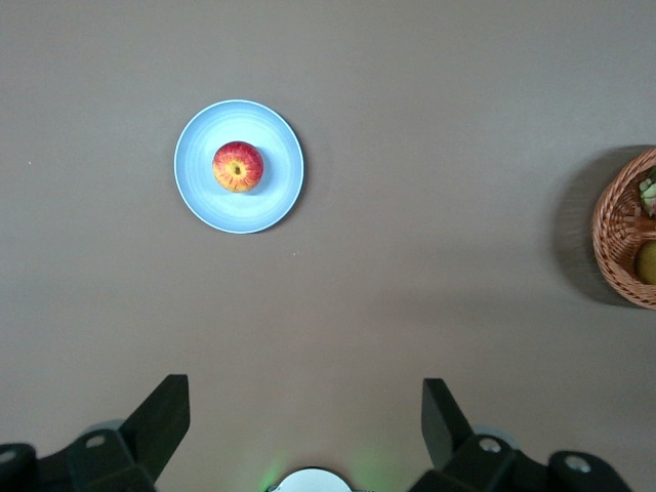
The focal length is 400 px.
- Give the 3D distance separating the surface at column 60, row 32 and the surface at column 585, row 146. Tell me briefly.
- 81.6 cm
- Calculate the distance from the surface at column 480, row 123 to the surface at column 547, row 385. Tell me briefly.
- 44.6 cm
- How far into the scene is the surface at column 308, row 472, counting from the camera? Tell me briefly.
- 69.7 cm or so.
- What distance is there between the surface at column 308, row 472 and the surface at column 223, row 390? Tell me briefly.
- Close to 20.8 cm.
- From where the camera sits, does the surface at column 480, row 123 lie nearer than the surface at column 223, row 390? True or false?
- true
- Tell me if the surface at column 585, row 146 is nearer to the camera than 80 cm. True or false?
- true
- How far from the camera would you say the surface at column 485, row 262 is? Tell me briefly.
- It's roughly 63.1 cm from the lens.
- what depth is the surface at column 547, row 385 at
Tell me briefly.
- It's about 66.1 cm away.
